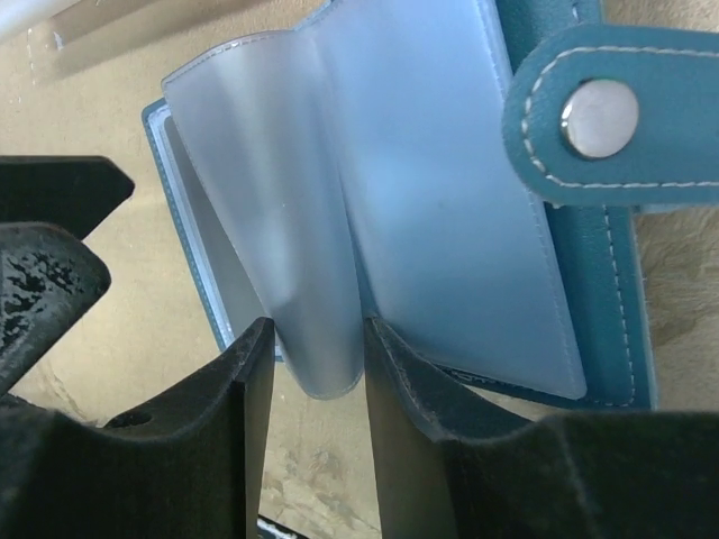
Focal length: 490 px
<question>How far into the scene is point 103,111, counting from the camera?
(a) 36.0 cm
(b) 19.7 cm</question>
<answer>(b) 19.7 cm</answer>
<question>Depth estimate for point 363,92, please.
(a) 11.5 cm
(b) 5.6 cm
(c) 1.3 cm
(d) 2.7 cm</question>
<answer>(a) 11.5 cm</answer>
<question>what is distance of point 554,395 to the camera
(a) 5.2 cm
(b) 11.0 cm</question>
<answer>(b) 11.0 cm</answer>
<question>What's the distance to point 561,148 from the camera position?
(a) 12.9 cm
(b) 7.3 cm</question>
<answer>(b) 7.3 cm</answer>
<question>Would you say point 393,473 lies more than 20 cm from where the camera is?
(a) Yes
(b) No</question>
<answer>(b) No</answer>
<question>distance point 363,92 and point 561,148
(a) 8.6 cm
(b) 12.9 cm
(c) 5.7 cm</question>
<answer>(c) 5.7 cm</answer>
